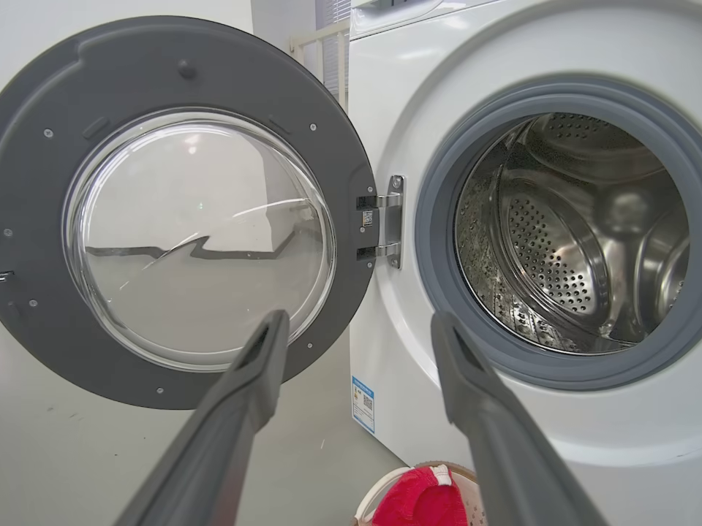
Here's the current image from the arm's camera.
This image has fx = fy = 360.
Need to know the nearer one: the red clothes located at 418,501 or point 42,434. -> the red clothes located at 418,501
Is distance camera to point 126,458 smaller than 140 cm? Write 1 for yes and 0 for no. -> 1
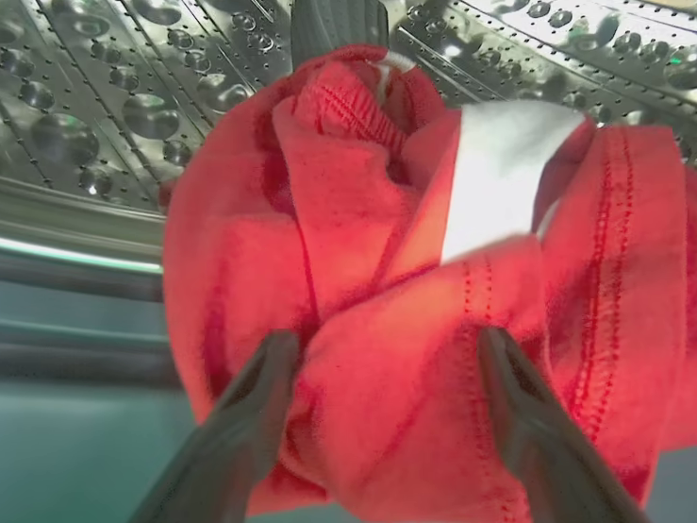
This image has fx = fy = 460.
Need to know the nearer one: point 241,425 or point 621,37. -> point 241,425
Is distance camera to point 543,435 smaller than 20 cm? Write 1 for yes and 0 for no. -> 1
